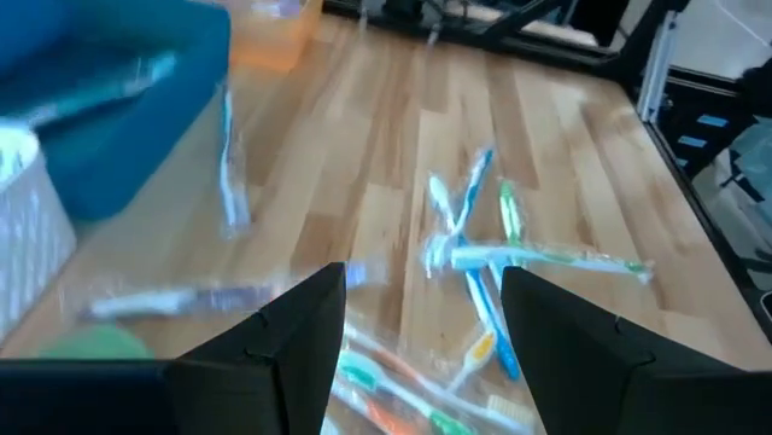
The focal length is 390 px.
* **L/R of the green toothbrush at column 360, row 369 w.r.t. gripper:** left
* **the green toothbrush at column 360, row 369 along-axis offset from fingertips (centimeters):** 9.6
* **the orange bin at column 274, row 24 left/right of gripper:** left
* **gripper approach distance the orange bin (centimeters):** 39.1
* **Aim at the orange bin image vertical direction:** up
* **Up/down (gripper camera) from the tool axis to the green toothbrush at column 360, row 369:** down
